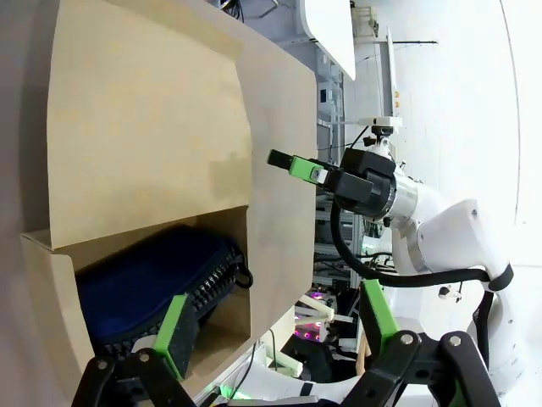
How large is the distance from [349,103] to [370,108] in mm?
291

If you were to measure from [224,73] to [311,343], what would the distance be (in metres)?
2.483

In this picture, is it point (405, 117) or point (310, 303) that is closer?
point (310, 303)

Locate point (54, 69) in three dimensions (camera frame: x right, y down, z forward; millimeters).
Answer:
(-132, -84, 139)

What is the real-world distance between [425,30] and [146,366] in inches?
171.33

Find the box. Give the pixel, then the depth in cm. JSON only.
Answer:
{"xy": [51, 287], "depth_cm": 16.2}

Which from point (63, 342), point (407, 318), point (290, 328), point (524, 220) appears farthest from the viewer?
point (524, 220)

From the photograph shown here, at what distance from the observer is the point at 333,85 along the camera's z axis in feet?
11.442

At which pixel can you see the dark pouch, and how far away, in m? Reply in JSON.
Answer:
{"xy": [144, 287], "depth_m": 0.244}

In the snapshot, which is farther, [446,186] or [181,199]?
[446,186]

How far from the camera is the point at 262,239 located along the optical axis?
0.569 m

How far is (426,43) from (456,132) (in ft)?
3.979

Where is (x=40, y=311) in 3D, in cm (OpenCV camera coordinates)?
(-19.5, 8.7, 19.5)

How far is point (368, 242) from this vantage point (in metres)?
2.288

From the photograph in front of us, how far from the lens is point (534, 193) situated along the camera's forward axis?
9.262 feet

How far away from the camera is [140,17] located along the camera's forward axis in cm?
19.8

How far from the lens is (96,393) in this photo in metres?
0.073

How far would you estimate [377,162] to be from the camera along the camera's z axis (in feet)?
1.343

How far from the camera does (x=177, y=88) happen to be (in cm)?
24.5

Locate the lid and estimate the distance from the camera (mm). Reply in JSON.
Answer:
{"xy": [144, 128], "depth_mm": 214}
